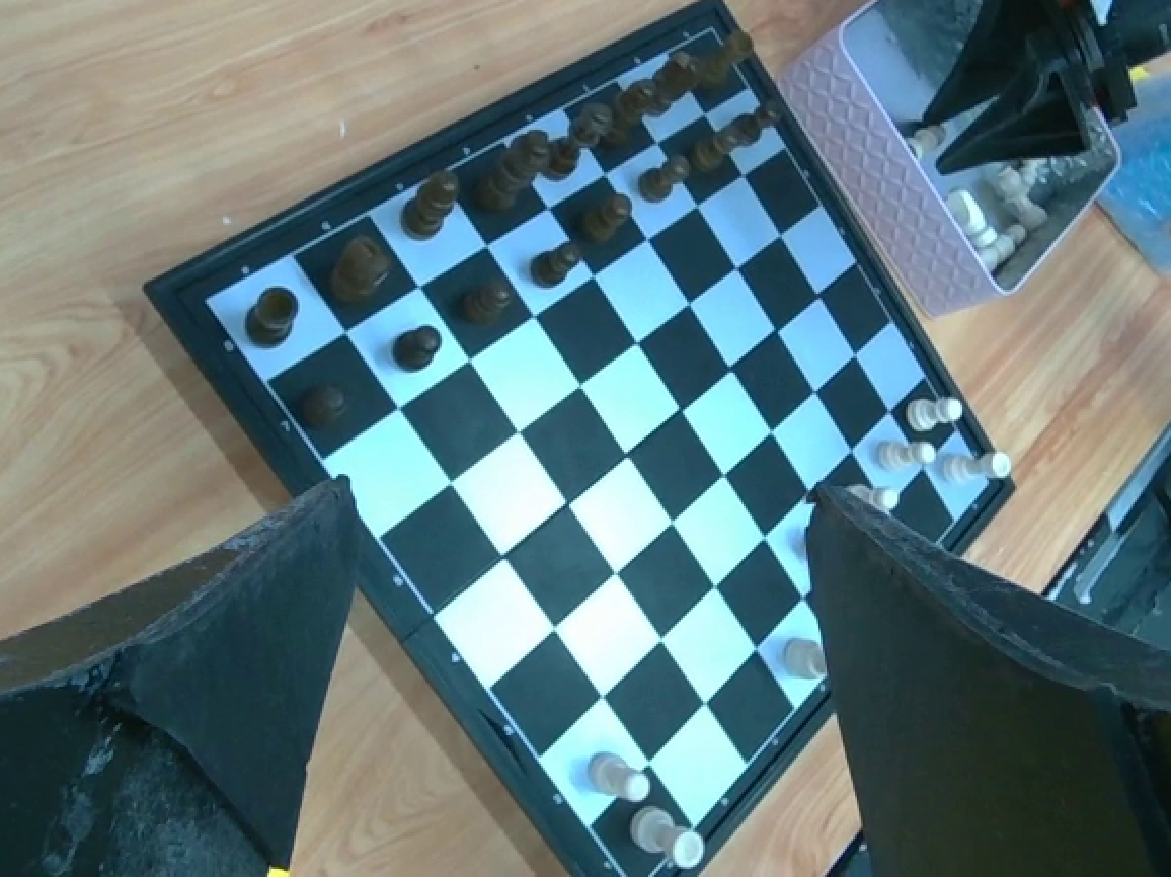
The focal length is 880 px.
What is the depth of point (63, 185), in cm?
31.8
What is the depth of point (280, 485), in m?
0.335
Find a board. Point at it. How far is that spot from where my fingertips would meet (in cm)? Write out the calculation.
Where the fingertips would meet: at (583, 502), depth ≈ 14.9 cm
Board: at (584, 470), depth ≈ 37.1 cm
Ahead = object depth - fingertip depth = 37.1 - 14.9 = 22.2 cm
Right of the fingertips ≈ -0.1 cm
Down from the fingertips ≈ 1.3 cm
Straight-line distance = √(ahead² + right² + down²) = √(22.2² + (-0.1)² + 1.3²) = 22.2 cm
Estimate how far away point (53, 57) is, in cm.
32.3
